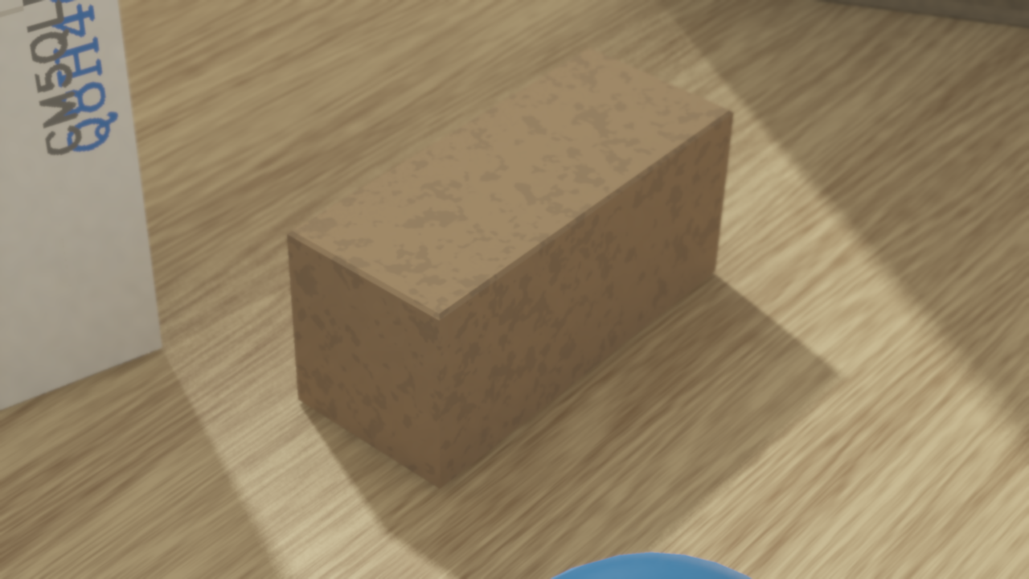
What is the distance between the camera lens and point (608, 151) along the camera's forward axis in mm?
392

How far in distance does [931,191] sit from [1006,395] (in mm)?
79

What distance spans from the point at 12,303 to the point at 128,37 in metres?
0.158

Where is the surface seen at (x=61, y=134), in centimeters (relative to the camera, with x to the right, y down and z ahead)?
(-9.1, -3.1, 36.2)

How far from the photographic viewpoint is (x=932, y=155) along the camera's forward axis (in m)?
0.478

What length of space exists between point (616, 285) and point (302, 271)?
7.1 centimetres

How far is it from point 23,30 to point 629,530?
0.155 m

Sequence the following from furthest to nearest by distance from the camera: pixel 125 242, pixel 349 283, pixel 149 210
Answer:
pixel 149 210, pixel 125 242, pixel 349 283

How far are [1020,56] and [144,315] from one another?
26.7cm

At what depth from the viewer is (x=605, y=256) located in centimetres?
38.8

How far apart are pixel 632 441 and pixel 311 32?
18.9 centimetres

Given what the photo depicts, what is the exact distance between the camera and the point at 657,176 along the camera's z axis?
0.391m

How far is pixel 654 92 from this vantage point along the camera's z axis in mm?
411

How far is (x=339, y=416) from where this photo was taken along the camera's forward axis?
1.269 feet

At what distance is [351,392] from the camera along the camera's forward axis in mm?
379

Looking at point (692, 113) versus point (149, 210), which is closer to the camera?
point (692, 113)

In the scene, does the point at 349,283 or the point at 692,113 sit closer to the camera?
the point at 349,283

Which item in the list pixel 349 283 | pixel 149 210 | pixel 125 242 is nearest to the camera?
pixel 349 283

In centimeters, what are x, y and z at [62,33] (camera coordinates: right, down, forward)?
(-8.8, -5.0, 35.0)

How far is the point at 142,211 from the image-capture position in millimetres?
384

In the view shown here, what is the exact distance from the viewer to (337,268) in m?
0.361

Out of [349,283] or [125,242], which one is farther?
[125,242]

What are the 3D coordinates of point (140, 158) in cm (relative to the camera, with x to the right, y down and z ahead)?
(-9.7, -3.4, 46.8)
